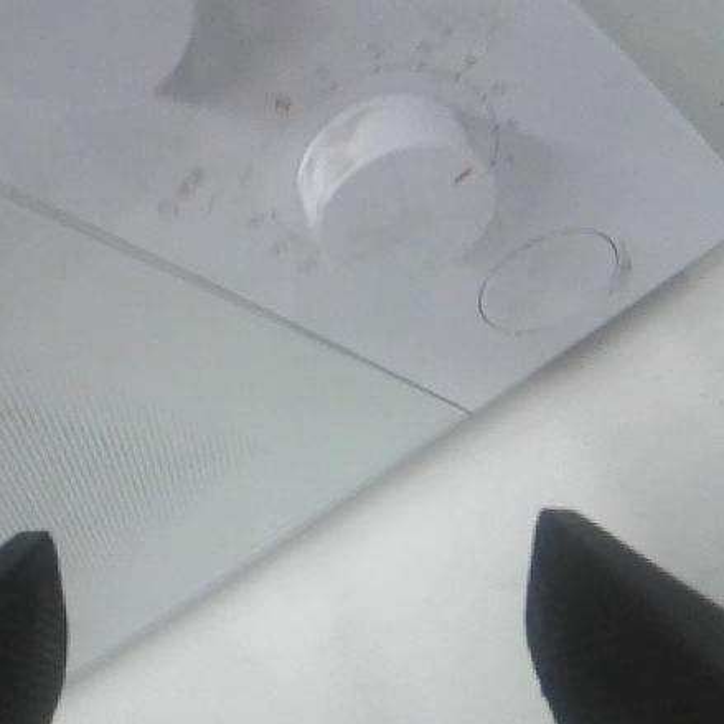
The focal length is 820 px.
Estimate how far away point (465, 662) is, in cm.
23.4
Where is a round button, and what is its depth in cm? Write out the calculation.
Location: (553, 281)
Edges: (481, 308), (618, 253)
Size in the image = √((618 − 481)² + (308 − 253)²) = 148 px
Actual size ≈ 3.4 cm
Depth = focal length × actual size / size in the image = 820 × 3.4 / 148 = 18.8 cm
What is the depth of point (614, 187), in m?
0.18
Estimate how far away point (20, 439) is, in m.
0.21
